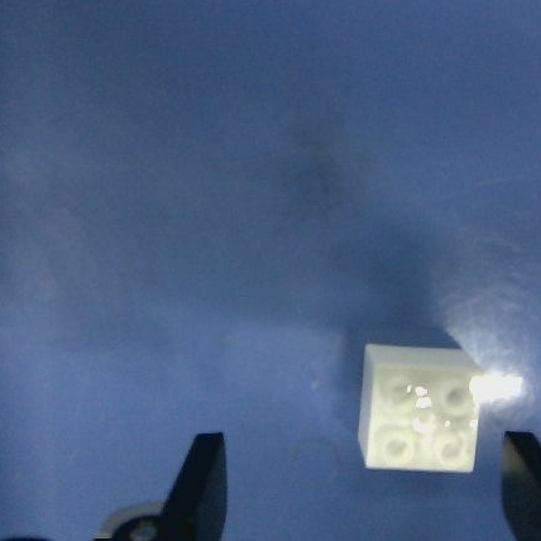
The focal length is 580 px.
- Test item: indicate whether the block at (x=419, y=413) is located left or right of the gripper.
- The answer is right.
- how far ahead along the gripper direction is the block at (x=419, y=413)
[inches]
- 0.6 inches.
